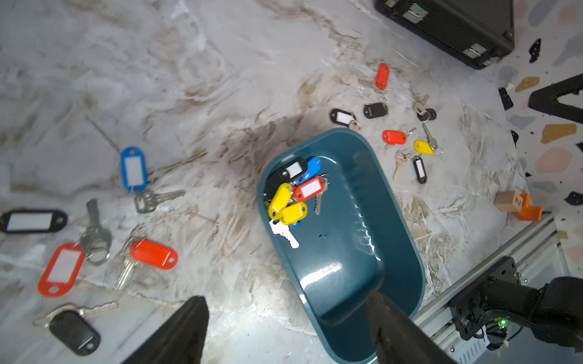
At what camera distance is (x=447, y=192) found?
0.40 m

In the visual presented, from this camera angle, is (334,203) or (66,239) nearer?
(66,239)

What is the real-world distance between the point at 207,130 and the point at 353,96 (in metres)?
0.24

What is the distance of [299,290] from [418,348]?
6.48 inches

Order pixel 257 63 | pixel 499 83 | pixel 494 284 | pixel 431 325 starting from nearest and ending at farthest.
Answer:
pixel 257 63 < pixel 431 325 < pixel 494 284 < pixel 499 83

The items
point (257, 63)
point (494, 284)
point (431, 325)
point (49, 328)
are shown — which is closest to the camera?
point (49, 328)

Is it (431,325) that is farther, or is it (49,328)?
(431,325)

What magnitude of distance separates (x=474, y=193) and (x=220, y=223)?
0.50 m

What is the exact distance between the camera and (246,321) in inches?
10.01

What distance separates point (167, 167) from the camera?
24.0 centimetres

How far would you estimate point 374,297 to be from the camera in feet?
0.29

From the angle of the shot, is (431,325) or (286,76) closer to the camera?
(286,76)

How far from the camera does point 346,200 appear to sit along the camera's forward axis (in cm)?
31.2

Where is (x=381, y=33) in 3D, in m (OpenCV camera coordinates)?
(0.171, -0.266, 0.374)

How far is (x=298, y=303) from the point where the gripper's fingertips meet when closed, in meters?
0.21

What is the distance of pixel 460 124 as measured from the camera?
1.394 feet

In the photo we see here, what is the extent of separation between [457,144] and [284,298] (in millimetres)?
438

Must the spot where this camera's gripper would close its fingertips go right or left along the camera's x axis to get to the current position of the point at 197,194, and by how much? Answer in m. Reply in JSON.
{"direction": "left", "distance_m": 0.110}

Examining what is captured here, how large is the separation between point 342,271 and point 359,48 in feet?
1.14

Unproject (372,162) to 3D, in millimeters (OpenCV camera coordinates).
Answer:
(108, -32, 263)

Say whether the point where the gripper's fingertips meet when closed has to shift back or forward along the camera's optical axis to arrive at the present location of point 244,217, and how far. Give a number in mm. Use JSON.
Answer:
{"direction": "forward", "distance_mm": 169}

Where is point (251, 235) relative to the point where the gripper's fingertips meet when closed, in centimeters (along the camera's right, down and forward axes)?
(-4.8, 0.5, 17.0)

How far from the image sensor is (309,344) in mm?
278

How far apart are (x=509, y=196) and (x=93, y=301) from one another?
69.4cm

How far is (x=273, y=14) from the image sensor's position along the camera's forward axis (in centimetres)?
30.4

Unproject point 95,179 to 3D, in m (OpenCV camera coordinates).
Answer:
(-0.205, -0.010, 0.217)

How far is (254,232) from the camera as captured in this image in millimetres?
267
